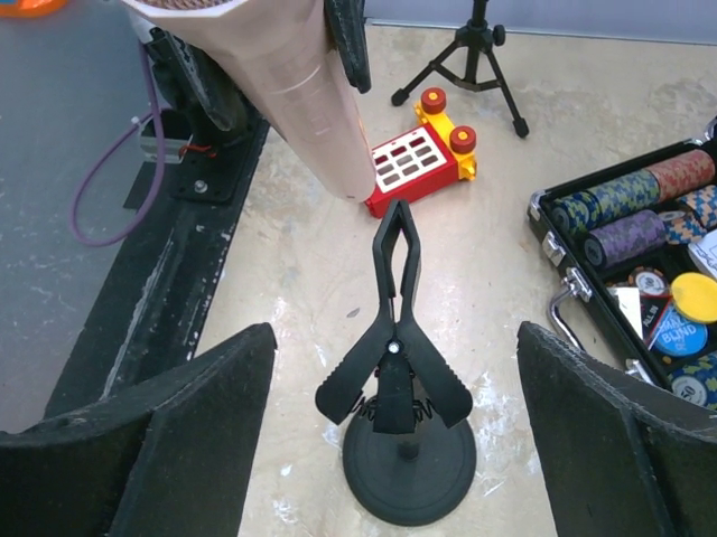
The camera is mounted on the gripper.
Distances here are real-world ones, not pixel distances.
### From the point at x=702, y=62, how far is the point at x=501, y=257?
approx. 41.2 cm

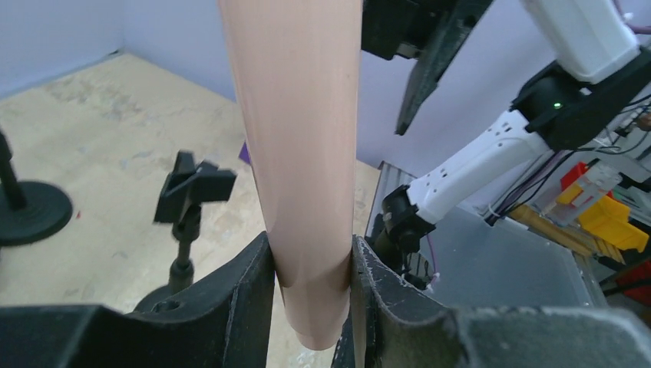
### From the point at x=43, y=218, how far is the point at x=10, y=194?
approx. 4.6 cm

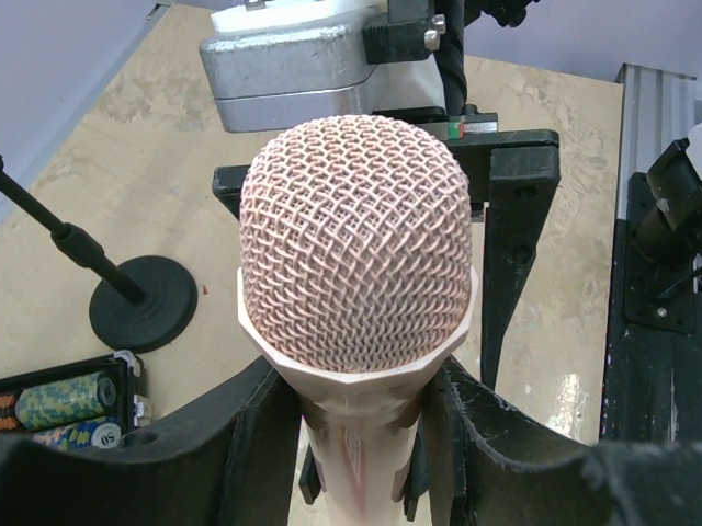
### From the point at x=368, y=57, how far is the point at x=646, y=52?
approx. 68.6 cm

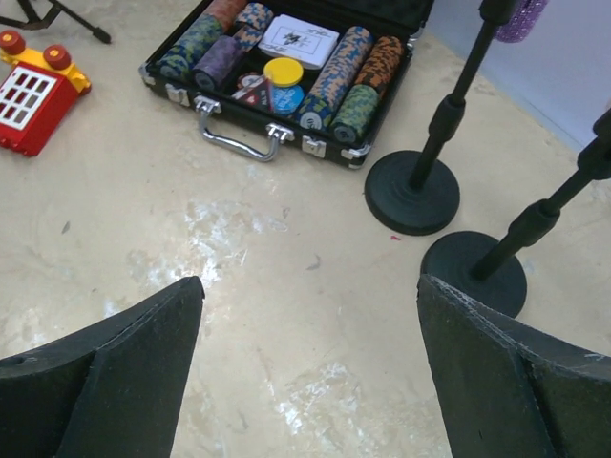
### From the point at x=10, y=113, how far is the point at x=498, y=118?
approx. 59.6 cm

